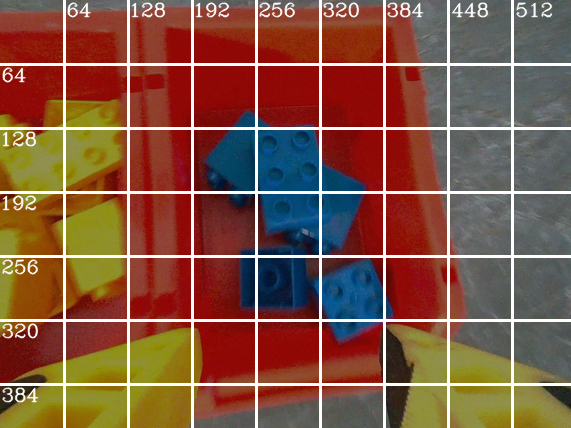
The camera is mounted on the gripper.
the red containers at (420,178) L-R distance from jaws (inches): 2.2 right
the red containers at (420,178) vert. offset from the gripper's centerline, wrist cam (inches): 0.8 up
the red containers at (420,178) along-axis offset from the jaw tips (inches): 2.8
